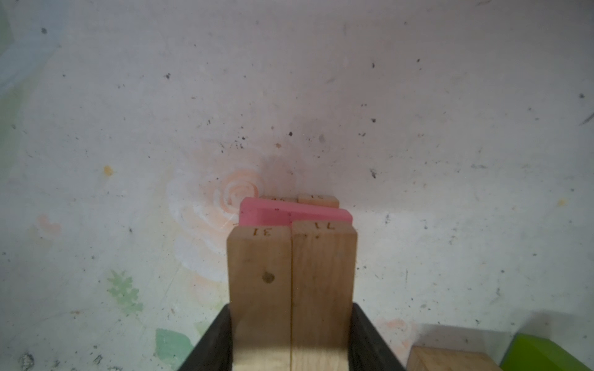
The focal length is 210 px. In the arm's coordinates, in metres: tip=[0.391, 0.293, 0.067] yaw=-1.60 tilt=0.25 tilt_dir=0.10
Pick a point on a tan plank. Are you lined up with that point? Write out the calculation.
Tan plank: pixel (324, 241)
Spot straight below the gripper: (288, 316)
Offset right in the picture ≈ 0.014 m
Offset up in the picture ≈ 0.037 m
Picture right, in the arm's axes = (cos(yaw), sin(yaw)) = (cos(-1.60), sin(-1.60)) = (-0.029, -1.000)
Picture up, in the arm's axes = (-sin(yaw), cos(yaw)) = (1.000, -0.029)
Move = offset right * picture right + offset up * picture up = 0.014 * (-0.029, -1.000) + 0.037 * (1.000, -0.029) = (0.037, -0.015) m
New position = tip + move = (0.391, 0.293) + (0.037, -0.015) = (0.428, 0.278) m
Length of the move = sqrt(0.037^2 + (-0.015)^2) = 0.040 m
Lined up (within 0.02 m)? 0.040 >= 0.02, so no
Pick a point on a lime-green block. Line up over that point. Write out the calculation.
Lime-green block: pixel (533, 353)
Spot straight below the gripper: (288, 316)
Offset right in the picture ≈ 0.172 m
Offset up in the picture ≈ -0.062 m
Picture right, in the arm's axes = (cos(yaw), sin(yaw)) = (cos(-1.60), sin(-1.60)) = (-0.029, -1.000)
Picture up, in the arm's axes = (-sin(yaw), cos(yaw)) = (1.000, -0.029)
Move = offset right * picture right + offset up * picture up = 0.172 * (-0.029, -1.000) + (-0.062) * (1.000, -0.029) = (-0.067, -0.170) m
New position = tip + move = (0.391, 0.293) + (-0.067, -0.170) = (0.324, 0.123) m
Length of the move = sqrt((-0.067)^2 + (-0.170)^2) = 0.183 m
Already lined up (within 0.02 m)? 0.183 >= 0.02, so no
